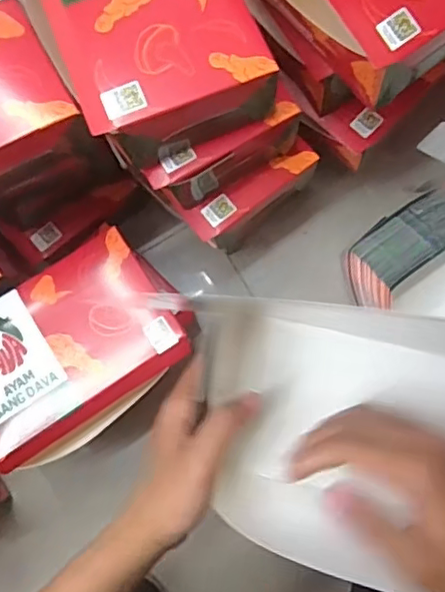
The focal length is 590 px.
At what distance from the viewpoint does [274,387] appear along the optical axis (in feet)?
1.28

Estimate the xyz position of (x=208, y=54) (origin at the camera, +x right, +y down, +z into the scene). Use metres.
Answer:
(-0.009, -0.150, 0.353)

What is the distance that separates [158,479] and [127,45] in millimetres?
266

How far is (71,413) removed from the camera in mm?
459

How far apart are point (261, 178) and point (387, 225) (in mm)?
139

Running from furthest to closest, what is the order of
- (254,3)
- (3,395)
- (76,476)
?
(76,476) → (3,395) → (254,3)

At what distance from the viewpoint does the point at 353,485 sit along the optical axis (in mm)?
320

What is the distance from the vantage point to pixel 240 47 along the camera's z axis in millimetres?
354

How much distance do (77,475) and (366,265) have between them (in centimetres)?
34.2

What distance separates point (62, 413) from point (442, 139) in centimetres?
38.7

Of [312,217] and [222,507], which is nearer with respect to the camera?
[222,507]

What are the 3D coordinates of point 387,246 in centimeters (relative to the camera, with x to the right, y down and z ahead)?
(14.9, -4.5, 52.4)

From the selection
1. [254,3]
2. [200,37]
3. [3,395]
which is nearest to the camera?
[200,37]

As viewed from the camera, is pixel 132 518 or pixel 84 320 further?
pixel 84 320

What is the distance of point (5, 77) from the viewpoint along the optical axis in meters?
0.36

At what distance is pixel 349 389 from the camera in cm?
38.4

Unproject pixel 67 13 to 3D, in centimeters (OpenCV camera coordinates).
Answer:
(-9.9, -18.0, 36.4)

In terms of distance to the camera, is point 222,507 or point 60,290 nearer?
point 222,507

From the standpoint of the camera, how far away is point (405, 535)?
307 mm

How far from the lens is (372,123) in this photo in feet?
1.55

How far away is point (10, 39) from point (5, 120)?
0.06 meters

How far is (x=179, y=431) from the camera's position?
37.2cm

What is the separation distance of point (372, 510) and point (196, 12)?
1.012ft
